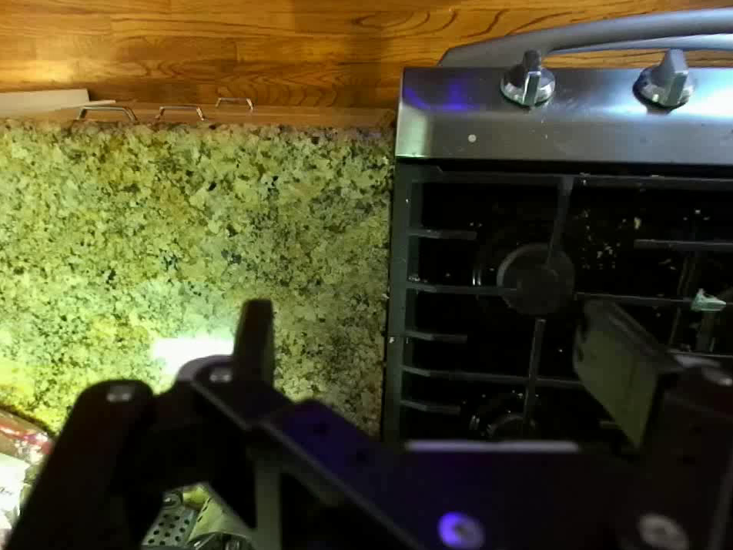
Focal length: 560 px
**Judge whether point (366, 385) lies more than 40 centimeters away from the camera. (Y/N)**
Y

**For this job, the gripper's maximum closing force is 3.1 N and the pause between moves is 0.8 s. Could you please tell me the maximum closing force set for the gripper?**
3.1 N

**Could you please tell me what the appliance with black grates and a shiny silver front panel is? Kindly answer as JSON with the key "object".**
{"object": "gas stove"}

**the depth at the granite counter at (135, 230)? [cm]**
Approx. 64.9 centimeters

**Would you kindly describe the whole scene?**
A speckled yellow-green and brown stone countertop sits to the left of a gas stove with dark grates and a metal front panel with knobs. Wooden flooring runs along the top of the view, and parts of a dark gripper cover much of the bottom. Some partly visible items, including something metallic with holes, lie at the lower left.

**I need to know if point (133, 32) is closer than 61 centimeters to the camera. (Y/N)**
N

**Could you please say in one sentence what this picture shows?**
It is a view from above of a speckled stone countertop beside a gas stove, with a dark gripper in the foreground.

